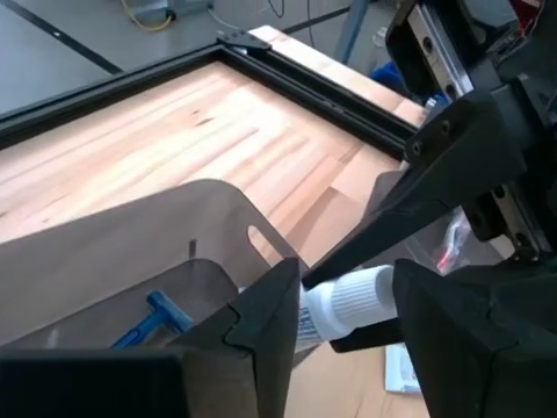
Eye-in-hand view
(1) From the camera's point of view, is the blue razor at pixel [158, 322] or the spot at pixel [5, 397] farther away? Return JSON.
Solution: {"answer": "blue razor at pixel [158, 322]"}
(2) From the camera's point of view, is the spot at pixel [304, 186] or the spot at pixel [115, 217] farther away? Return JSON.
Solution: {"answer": "spot at pixel [304, 186]"}
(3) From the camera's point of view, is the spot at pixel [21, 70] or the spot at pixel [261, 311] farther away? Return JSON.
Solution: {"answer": "spot at pixel [21, 70]"}
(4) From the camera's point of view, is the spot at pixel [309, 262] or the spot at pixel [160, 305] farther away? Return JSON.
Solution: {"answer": "spot at pixel [309, 262]"}
